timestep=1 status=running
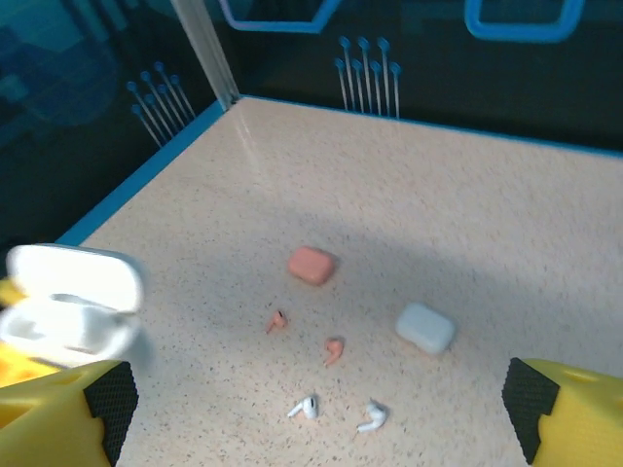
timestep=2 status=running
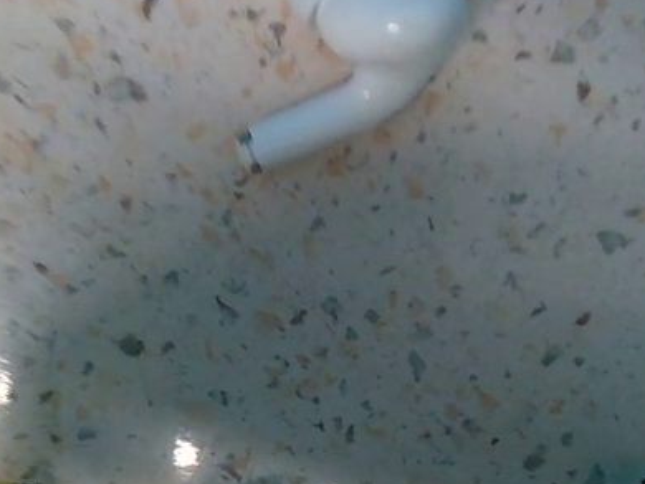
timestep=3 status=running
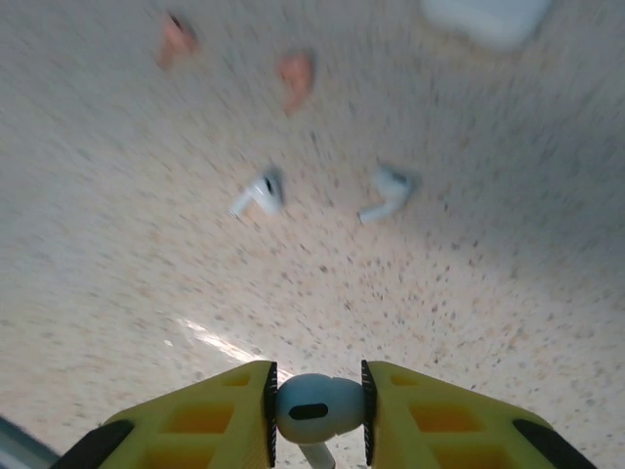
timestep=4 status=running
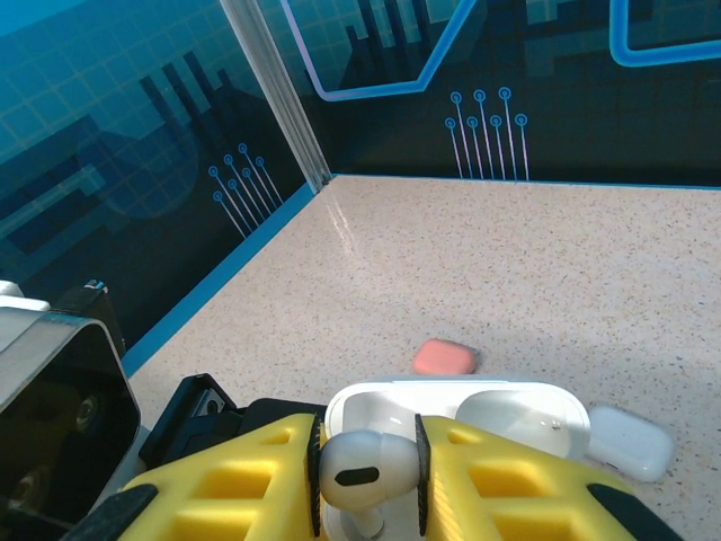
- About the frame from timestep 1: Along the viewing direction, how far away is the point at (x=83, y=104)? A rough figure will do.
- About 677 mm from the camera.
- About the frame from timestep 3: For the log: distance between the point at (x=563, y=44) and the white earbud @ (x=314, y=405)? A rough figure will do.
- About 209 mm.
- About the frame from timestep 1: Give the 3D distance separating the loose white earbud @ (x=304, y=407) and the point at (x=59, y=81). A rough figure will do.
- Roughly 654 mm in a straight line.
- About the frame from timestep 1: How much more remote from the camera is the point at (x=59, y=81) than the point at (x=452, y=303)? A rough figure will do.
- 197 mm more distance.
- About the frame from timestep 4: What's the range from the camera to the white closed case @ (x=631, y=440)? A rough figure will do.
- Close to 325 mm.
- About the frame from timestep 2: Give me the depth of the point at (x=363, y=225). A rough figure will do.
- The point at (x=363, y=225) sits about 92 mm away.
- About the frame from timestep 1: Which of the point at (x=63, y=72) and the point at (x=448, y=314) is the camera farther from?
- The point at (x=63, y=72) lies farther out.
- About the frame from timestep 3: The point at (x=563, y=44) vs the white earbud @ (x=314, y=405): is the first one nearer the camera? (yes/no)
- no
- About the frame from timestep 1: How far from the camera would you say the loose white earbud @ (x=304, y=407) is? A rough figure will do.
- The camera is 390 mm from the loose white earbud @ (x=304, y=407).
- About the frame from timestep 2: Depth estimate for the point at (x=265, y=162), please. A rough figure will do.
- Its depth is about 85 mm.
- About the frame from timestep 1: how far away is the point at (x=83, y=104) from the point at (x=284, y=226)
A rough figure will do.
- Around 442 mm, point to point.
